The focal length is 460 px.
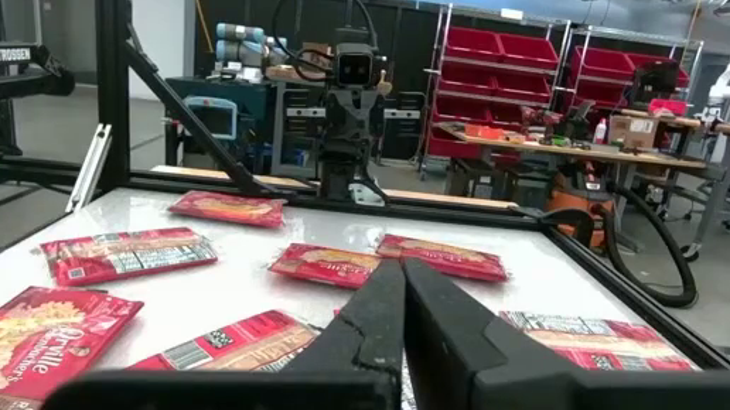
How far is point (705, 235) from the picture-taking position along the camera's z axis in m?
3.403

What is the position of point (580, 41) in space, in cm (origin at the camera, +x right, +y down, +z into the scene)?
(205.5, -156.0, 438.6)

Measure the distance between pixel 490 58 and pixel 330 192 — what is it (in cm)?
354.9

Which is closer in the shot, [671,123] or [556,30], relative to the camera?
[671,123]

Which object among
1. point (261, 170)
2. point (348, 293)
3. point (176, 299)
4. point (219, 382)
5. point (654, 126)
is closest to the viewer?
point (219, 382)

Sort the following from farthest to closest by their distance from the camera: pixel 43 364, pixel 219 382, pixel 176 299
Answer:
pixel 176 299 → pixel 43 364 → pixel 219 382

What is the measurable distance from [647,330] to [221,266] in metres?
0.462

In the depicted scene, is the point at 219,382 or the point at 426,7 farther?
the point at 426,7

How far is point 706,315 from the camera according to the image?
2.540 meters

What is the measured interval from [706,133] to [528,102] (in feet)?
4.150

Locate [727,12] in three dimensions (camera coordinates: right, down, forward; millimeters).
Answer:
(3634, -1937, 4630)

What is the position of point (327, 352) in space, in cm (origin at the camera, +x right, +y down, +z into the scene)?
(-0.5, 2.0, 6.2)

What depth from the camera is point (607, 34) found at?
14.666ft

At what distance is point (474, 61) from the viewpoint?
12.686 ft

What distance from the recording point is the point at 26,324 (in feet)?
1.135

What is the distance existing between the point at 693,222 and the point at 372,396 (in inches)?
188.56

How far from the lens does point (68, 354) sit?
1.054ft

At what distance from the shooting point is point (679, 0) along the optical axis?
15.688 ft

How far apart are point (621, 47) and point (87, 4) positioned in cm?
524.2

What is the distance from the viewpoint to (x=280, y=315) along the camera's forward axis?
417 millimetres

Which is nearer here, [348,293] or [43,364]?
[43,364]

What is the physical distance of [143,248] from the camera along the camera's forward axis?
19.79 inches

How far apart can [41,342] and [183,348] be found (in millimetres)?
100
